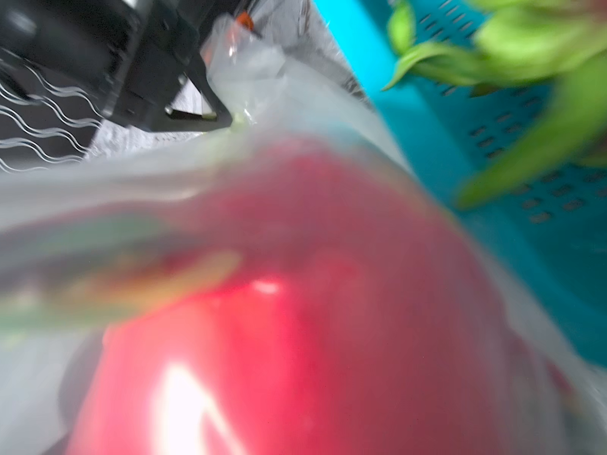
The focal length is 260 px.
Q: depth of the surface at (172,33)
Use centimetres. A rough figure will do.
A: 14 centimetres.
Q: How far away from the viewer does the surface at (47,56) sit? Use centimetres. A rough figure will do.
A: 12 centimetres.
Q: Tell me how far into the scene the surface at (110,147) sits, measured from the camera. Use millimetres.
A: 414 millimetres.
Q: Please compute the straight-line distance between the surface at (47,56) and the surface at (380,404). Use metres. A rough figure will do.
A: 0.20 metres.
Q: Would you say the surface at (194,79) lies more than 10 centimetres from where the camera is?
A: Yep.
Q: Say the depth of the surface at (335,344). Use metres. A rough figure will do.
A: 0.08 metres.
